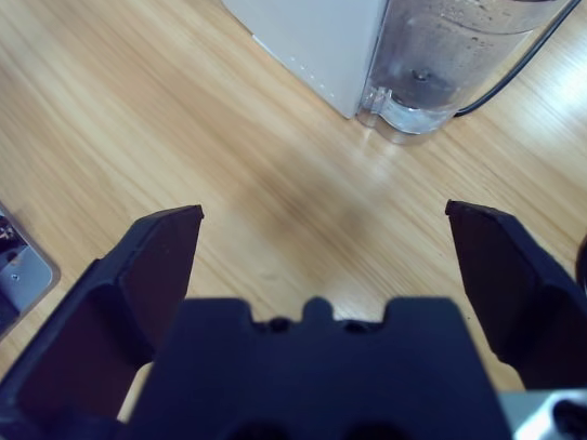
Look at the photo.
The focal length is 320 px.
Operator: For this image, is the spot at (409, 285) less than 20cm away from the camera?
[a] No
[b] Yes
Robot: [a]
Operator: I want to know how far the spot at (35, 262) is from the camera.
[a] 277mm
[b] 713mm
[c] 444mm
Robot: [a]
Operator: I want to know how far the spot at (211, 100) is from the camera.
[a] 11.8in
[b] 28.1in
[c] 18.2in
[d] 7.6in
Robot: [a]
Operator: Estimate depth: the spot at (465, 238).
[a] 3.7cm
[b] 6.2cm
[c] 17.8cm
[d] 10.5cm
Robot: [d]
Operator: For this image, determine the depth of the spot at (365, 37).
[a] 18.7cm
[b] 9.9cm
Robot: [a]
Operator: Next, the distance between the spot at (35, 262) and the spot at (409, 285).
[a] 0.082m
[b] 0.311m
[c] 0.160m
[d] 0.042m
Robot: [b]
